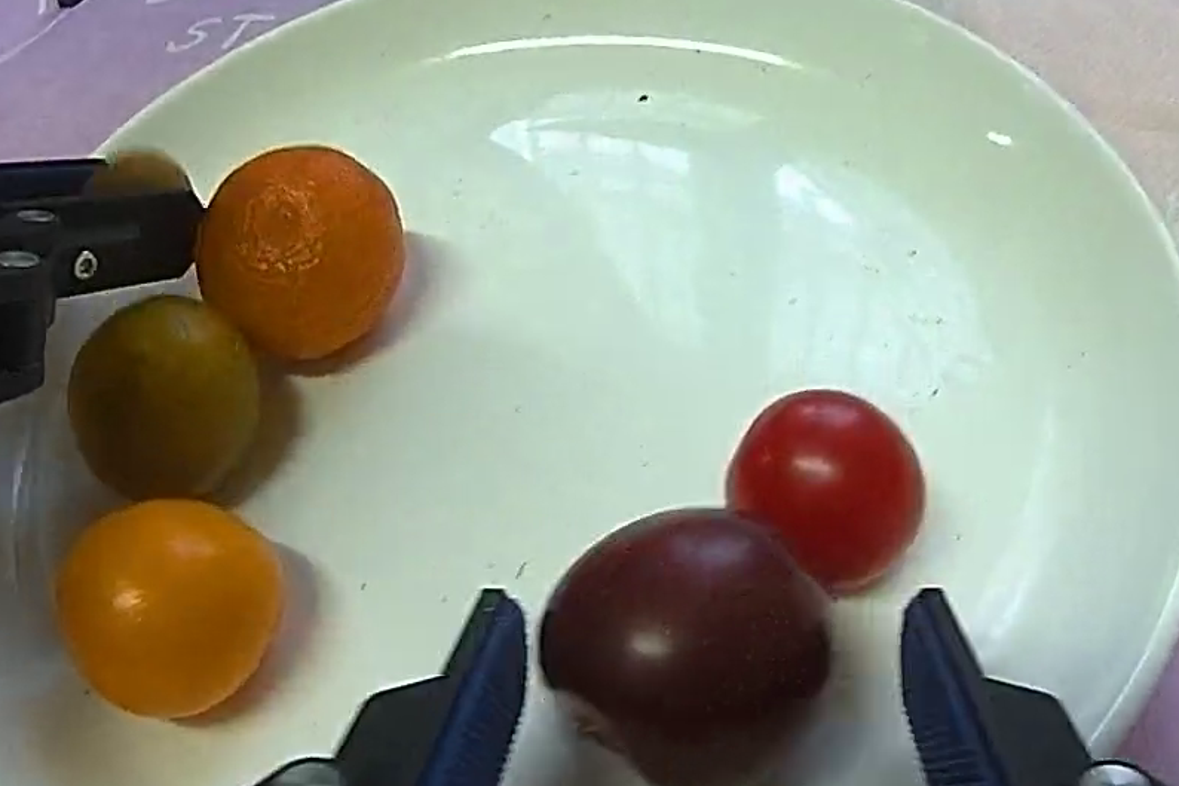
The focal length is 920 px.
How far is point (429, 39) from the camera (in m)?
0.235
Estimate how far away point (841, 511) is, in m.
0.131
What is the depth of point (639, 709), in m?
0.101
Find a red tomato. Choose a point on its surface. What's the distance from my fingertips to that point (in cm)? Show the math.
Where the fingertips would meet: pixel (723, 632), depth ≈ 12.9 cm
Red tomato: pixel (823, 470), depth ≈ 13.2 cm
Forward = object depth − fingertip depth = 13.2 − 12.9 = 0.3 cm
Right of the fingertips ≈ 1.4 cm
Down from the fingertips ≈ -2.3 cm
Straight-line distance = √(forward² + right² + down²) = √(0.3² + 1.4² + (-2.3)²) = 2.7 cm
